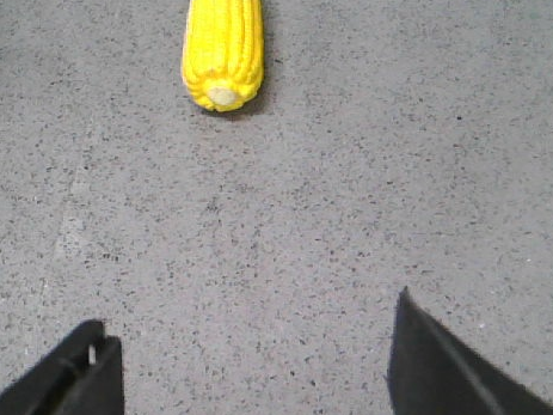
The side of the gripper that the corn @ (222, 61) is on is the left.
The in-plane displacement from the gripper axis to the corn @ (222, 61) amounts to 16 millimeters left and 23 millimeters up.
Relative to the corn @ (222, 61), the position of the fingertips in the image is lower.
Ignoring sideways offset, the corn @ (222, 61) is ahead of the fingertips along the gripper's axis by 259 millimeters.
